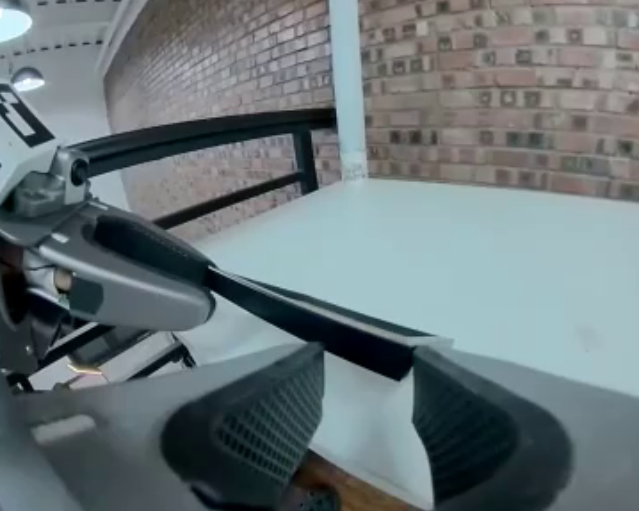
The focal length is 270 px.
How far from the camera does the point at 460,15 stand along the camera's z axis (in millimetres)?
529

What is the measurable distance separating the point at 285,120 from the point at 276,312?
2.678ft

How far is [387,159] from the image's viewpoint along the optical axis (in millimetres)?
924

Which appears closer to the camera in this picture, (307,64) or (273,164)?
(307,64)

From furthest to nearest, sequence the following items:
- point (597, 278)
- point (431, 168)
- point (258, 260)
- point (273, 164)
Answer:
point (273, 164)
point (431, 168)
point (258, 260)
point (597, 278)

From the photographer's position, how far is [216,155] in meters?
1.684

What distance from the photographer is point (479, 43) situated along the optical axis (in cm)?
53.9

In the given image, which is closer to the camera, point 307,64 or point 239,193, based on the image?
point 239,193

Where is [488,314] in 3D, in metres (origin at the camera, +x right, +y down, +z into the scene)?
(0.154, 0.059, 0.221)

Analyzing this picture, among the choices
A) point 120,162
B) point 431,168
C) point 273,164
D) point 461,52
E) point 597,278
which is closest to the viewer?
point 597,278

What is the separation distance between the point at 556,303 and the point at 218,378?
287 mm

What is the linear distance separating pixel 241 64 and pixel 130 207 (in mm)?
4056

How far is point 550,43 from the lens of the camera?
16.38 inches

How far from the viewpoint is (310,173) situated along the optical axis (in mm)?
979

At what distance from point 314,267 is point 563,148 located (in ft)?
2.508

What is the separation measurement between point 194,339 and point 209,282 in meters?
0.092

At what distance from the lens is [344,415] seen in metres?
0.172

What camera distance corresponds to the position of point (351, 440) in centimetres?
15.6

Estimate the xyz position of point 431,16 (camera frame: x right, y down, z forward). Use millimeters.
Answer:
(320, -723, 581)

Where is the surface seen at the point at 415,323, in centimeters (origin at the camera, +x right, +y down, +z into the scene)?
(8.3, 6.2, 22.9)

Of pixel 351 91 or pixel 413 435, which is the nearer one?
pixel 413 435

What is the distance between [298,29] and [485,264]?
45.94 inches

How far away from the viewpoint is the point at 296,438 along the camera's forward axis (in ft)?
0.343
